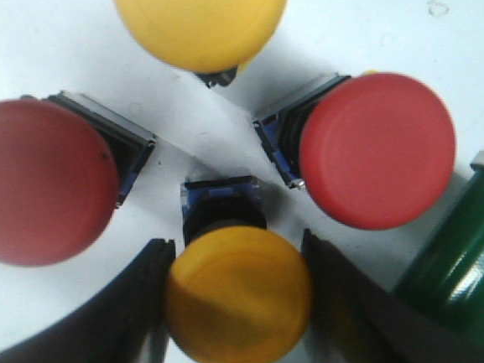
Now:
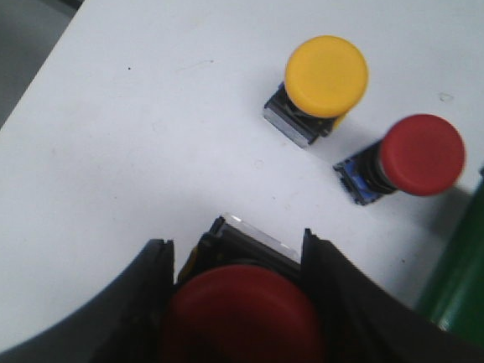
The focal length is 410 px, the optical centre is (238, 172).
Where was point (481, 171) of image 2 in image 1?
[474, 166]
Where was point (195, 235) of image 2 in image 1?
hidden
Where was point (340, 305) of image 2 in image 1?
on the gripper
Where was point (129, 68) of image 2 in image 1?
out of view
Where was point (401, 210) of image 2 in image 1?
hidden
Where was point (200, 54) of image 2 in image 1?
out of view
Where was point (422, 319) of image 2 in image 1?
on the gripper
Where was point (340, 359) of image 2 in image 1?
on the gripper
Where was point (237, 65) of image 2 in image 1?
out of view
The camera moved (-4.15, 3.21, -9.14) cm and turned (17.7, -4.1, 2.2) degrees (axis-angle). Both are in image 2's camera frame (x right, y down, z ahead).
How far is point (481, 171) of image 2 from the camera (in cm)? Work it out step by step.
Match in image 1: (474, 166)
Lens distortion: small
With the camera's turn undone = (474, 166) rotated by (-17.7, 4.1, -2.2) degrees = (528, 288)
Disparity in y = 288 - 171 = 117 px
Pixels from centre = 288 - 172 = 116 px
Depth = (focal length * move down - pixels from centre * move ahead) / disparity = (410 * 3.21 - 116 * (-9.14)) / 117 = (1316.1 - (-1060.24)) / 117 = 2376.34 / 117 = 20.3 cm
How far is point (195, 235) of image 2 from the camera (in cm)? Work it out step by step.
Match in image 1: hidden, so can't triangulate
Depth by eye ~ 24.8 cm
